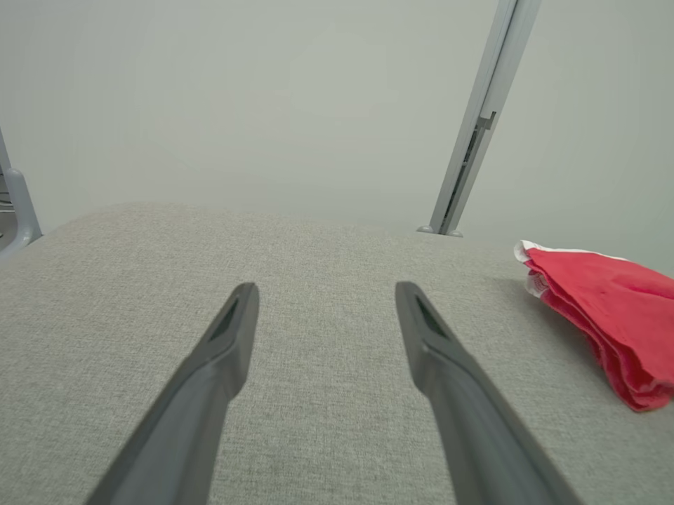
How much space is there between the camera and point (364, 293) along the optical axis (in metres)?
0.308

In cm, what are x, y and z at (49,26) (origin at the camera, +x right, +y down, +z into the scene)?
(-55.2, -43.7, 64.4)

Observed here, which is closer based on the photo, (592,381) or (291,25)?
(592,381)

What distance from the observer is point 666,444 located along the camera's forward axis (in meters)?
0.210

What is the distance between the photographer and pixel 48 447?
6.45 inches

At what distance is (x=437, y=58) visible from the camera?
2.205 feet

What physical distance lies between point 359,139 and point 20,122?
741 millimetres

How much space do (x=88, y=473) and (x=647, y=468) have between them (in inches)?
12.43

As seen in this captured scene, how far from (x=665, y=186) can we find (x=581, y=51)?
1.293 ft

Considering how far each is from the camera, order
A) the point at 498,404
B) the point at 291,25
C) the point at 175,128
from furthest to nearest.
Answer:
the point at 175,128 > the point at 291,25 > the point at 498,404

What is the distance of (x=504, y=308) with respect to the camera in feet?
1.037

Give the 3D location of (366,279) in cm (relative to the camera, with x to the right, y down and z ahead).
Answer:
(3.0, 2.7, 33.1)

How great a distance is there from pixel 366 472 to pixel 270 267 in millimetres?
201

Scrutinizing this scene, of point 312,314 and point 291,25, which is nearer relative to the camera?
point 312,314

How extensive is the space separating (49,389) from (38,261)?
176mm

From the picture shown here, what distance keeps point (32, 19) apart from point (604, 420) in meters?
1.036

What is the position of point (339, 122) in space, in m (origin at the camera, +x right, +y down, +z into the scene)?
(0.007, -0.271, 0.730)

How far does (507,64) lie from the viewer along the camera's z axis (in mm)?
672

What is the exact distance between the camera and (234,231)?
1.303 feet

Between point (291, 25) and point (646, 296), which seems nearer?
point (646, 296)

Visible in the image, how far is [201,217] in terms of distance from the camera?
17.00 inches

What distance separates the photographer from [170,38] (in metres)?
0.661

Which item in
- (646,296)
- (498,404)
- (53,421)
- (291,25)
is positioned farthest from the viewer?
(291,25)
